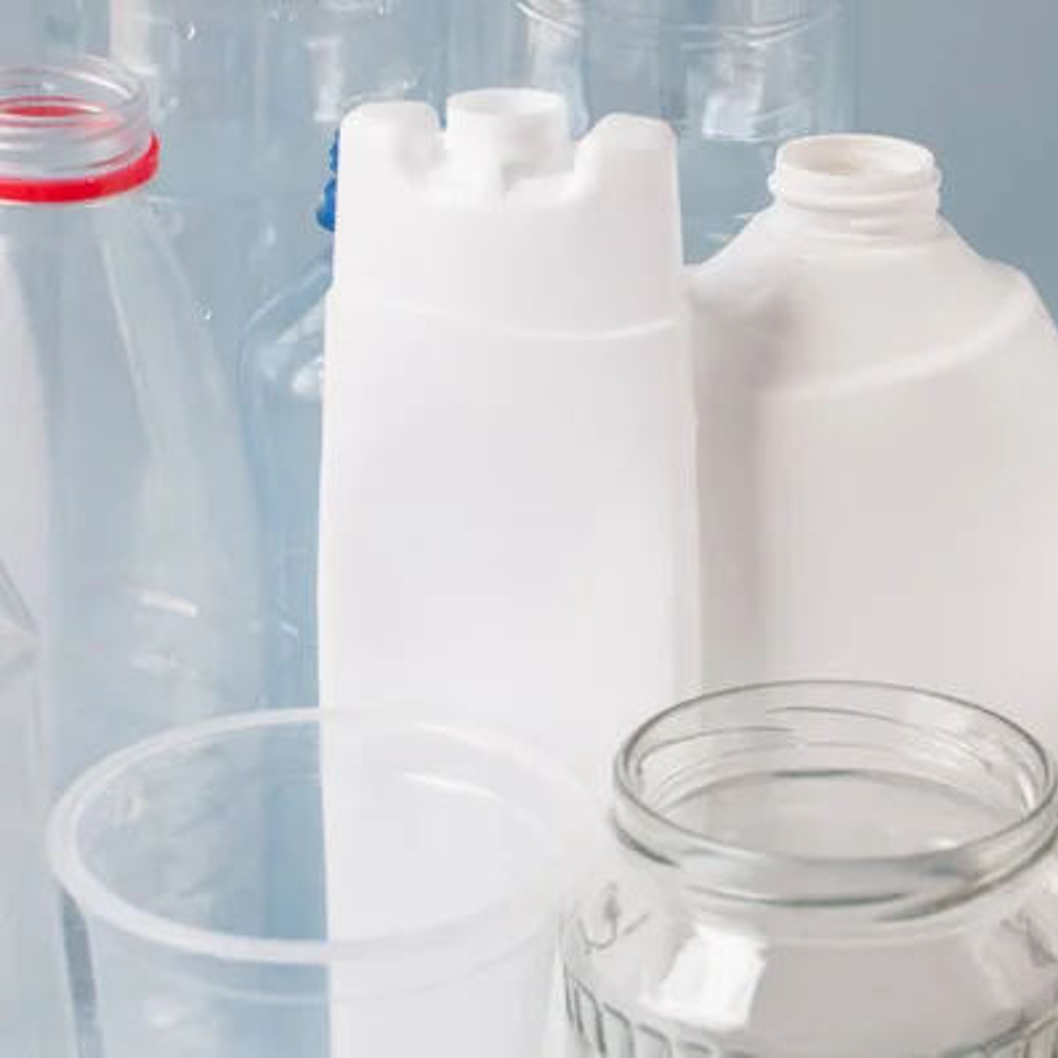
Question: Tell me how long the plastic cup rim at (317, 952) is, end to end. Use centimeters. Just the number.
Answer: 10.3

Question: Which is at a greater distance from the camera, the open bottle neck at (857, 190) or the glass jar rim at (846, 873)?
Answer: open bottle neck

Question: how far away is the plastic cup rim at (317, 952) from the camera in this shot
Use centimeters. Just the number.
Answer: 77.6

